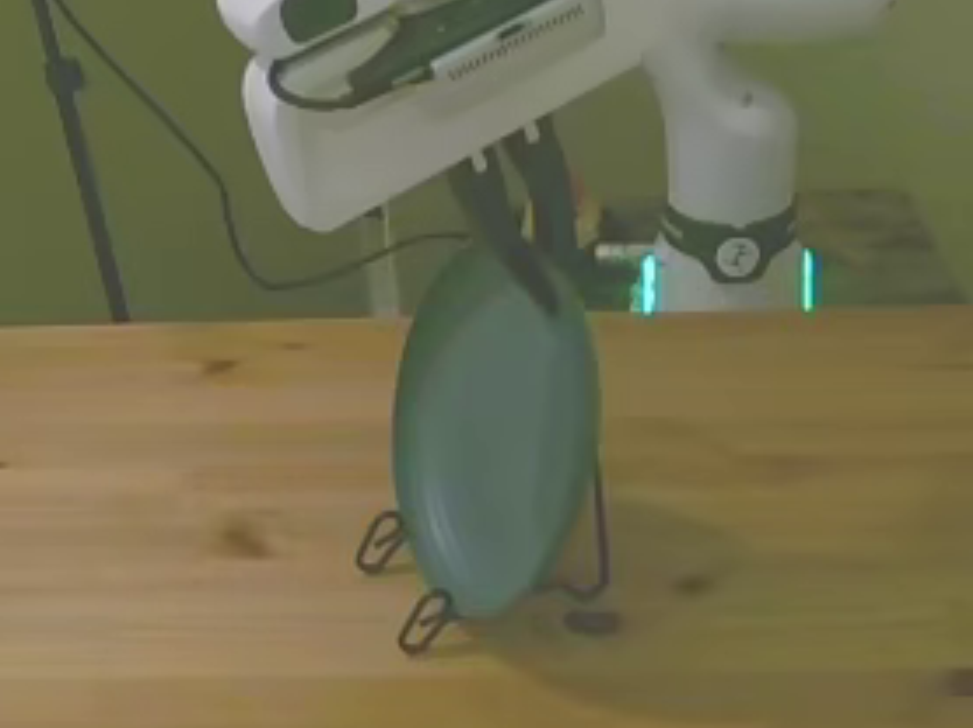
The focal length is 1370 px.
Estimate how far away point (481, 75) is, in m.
0.594
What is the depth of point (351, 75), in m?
0.571
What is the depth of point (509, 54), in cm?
59.5
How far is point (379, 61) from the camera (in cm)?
57.4
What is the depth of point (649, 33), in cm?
62.0
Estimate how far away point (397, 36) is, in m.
0.569
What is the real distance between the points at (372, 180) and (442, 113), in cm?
4.2
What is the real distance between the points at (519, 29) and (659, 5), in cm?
7.0
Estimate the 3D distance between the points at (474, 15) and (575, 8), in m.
0.047
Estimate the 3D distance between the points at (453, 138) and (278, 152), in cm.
7.9
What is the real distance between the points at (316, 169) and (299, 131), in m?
0.019
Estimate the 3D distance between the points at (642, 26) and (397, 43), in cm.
11.7
